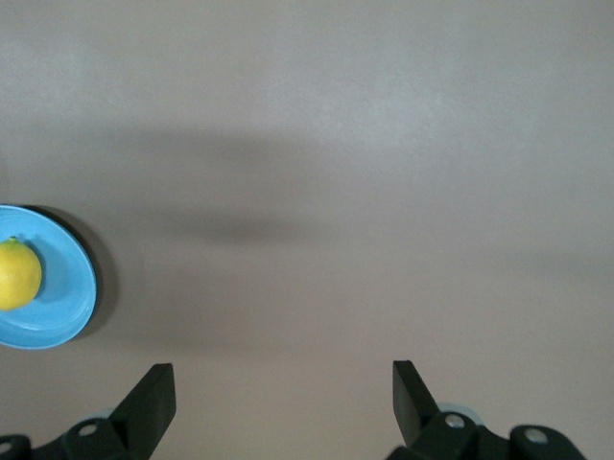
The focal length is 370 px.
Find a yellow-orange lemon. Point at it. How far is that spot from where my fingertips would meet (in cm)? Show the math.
Where the fingertips would meet: pixel (284, 366), depth ≈ 16.4 cm
Yellow-orange lemon: pixel (17, 274), depth ≈ 43.9 cm
Forward = object depth − fingertip depth = 43.9 − 16.4 = 27.5 cm
Right of the fingertips ≈ -33.7 cm
Down from the fingertips ≈ -0.8 cm
Distance = √(forward² + right² + down²) = √(27.5² + (-33.7)² + (-0.8)²) = 43.5 cm
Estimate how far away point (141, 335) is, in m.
0.524
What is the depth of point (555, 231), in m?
0.475
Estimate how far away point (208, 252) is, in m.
0.488
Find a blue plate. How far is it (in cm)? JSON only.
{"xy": [62, 307], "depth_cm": 50.1}
